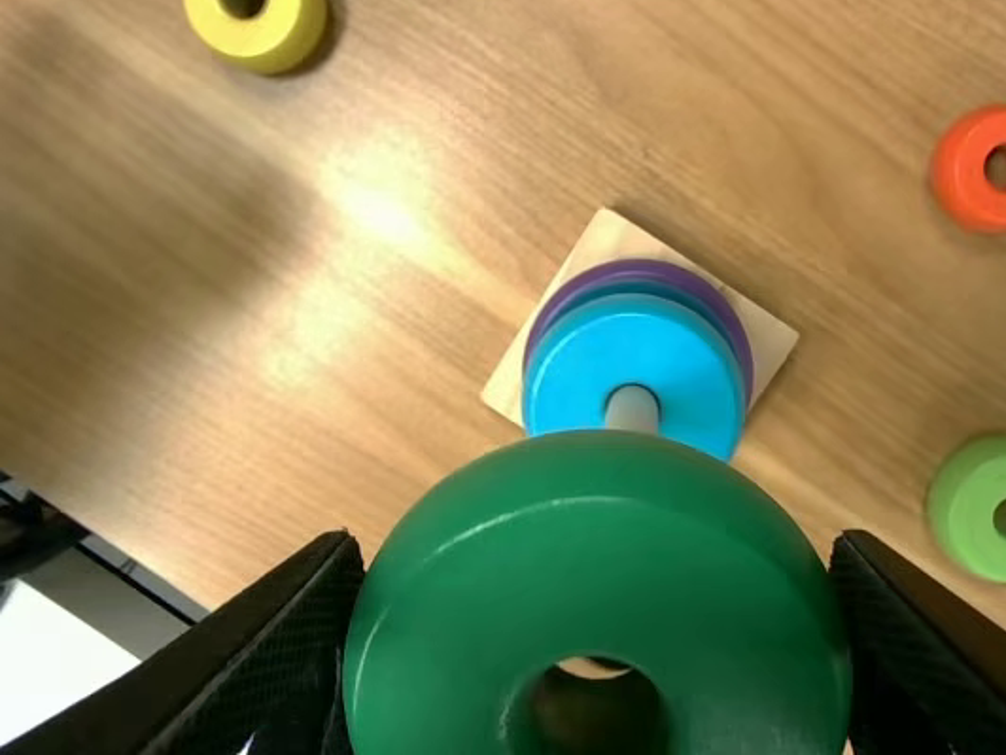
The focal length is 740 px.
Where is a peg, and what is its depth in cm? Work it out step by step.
Location: (632, 407)
Endpoints: (607, 404), (658, 411)
Span in the image = √((658 − 607)² + (411 − 404)²) = 51 px
Real span ≈ 1.4 cm
Depth = focal length × real span ÷ span in the image = 740 × 1.4 ÷ 51 = 20.3 cm
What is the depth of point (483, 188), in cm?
27.7
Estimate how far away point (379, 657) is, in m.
0.08
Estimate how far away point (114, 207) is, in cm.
28.6
